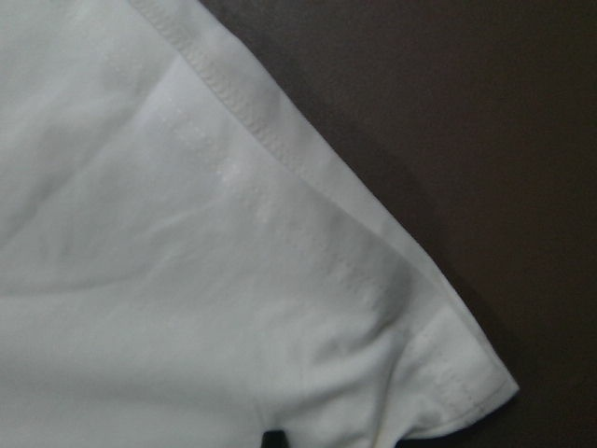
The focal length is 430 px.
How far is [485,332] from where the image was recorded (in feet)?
0.499

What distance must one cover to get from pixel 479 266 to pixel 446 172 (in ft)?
0.117

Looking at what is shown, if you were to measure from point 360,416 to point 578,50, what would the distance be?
0.496ft

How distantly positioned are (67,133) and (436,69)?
134mm

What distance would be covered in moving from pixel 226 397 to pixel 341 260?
0.198ft

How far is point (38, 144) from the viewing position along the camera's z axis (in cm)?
15.3

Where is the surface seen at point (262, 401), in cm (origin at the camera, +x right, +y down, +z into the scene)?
(-1.2, 6.0, 14.5)

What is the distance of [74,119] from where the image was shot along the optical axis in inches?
6.06

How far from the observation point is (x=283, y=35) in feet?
0.515

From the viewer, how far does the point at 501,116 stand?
0.155 metres

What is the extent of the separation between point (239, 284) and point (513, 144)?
0.110 metres

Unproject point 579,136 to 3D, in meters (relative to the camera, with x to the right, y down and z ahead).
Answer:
(0.101, -0.031, 0.155)

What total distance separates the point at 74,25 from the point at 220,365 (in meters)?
0.132

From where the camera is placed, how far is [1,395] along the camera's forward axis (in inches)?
5.90

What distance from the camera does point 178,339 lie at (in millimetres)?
149

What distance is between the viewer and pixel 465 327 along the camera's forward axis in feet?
0.487

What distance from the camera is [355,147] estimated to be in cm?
15.5

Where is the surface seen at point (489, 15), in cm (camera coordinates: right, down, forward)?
(6.9, -7.5, 15.7)
